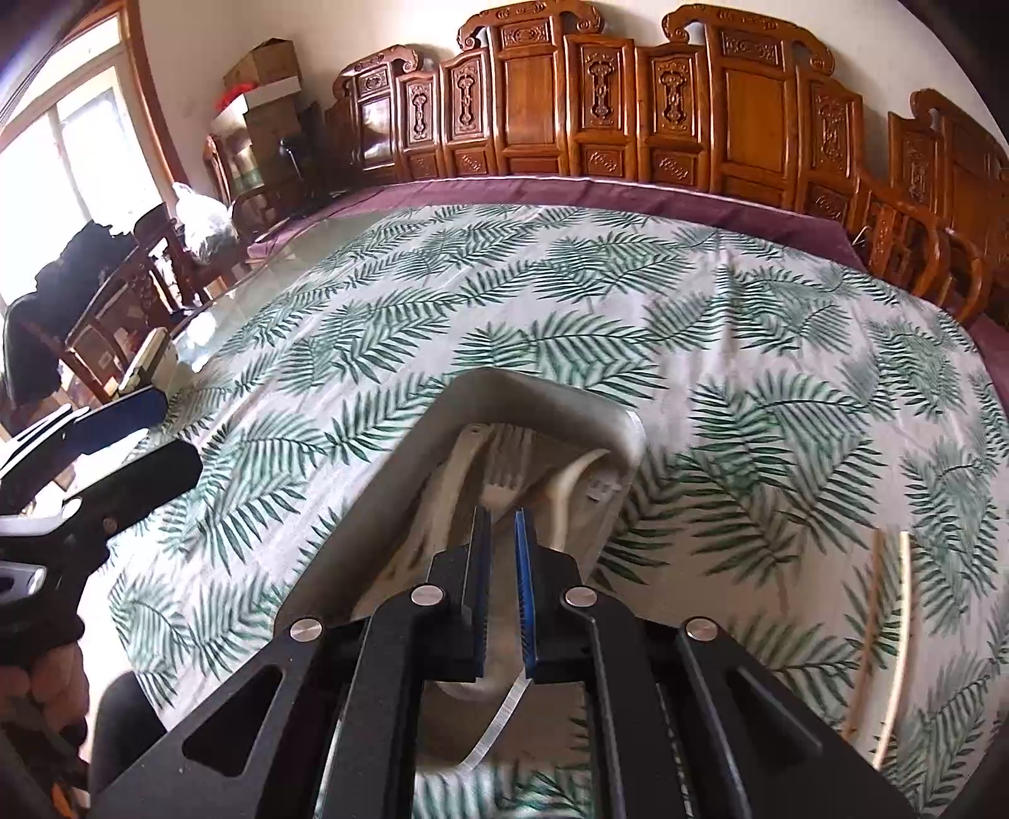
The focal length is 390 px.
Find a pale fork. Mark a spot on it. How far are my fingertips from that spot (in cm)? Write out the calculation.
Where the fingertips would meet: at (505, 532), depth ≈ 12.9 cm
Pale fork: at (509, 456), depth ≈ 25.0 cm
Forward = object depth - fingertip depth = 25.0 - 12.9 = 12.1 cm
Right of the fingertips ≈ 0.4 cm
Down from the fingertips ≈ -1.7 cm
Straight-line distance = √(forward² + right² + down²) = √(12.1² + 0.4² + (-1.7)²) = 12.2 cm
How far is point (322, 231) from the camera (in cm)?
70.9
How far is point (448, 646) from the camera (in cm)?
6.9
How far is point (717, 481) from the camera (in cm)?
22.2
